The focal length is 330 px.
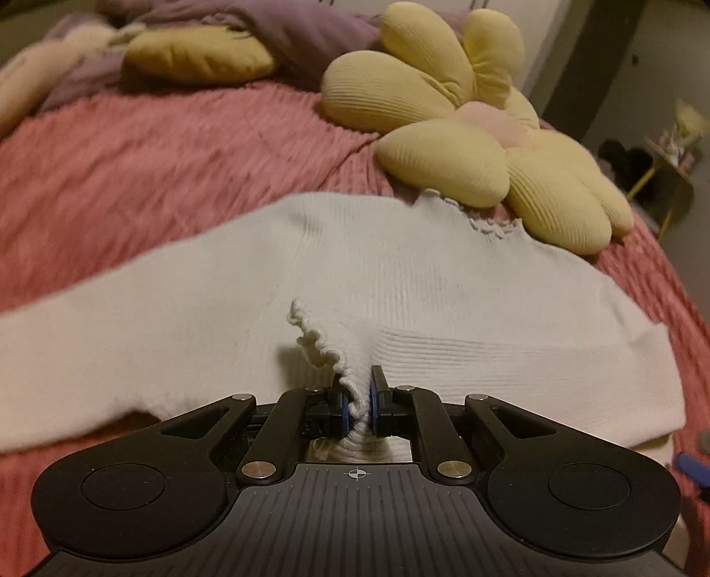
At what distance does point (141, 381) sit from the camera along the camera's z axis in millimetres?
142

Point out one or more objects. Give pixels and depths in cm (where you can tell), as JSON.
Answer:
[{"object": "frilly sleeve cuff", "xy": [324, 351]}, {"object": "yellow flower pillow", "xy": [479, 147], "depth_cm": 32.1}, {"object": "white sweater", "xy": [400, 284], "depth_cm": 22.4}, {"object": "pink bed", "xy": [155, 156], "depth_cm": 28.2}]

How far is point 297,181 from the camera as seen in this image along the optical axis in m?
0.296

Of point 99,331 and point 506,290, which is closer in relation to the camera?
point 99,331

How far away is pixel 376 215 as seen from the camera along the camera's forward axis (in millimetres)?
267

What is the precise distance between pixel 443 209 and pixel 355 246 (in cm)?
10.6

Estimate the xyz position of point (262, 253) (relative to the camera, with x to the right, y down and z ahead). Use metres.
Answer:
(-0.062, -0.027, 0.215)

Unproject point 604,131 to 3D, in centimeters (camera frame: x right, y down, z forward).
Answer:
(212.7, -138.8, 198.3)

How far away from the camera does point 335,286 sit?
0.209 m

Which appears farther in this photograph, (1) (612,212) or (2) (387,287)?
(1) (612,212)

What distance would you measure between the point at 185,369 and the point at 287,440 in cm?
10.7

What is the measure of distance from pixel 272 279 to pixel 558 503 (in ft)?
0.615

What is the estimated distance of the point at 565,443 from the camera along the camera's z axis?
61 millimetres

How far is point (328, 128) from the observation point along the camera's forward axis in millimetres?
395

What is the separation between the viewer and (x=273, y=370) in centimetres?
16.4

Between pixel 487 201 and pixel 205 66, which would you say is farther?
pixel 205 66

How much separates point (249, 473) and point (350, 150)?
35.8cm

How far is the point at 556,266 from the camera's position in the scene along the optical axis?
0.294 meters
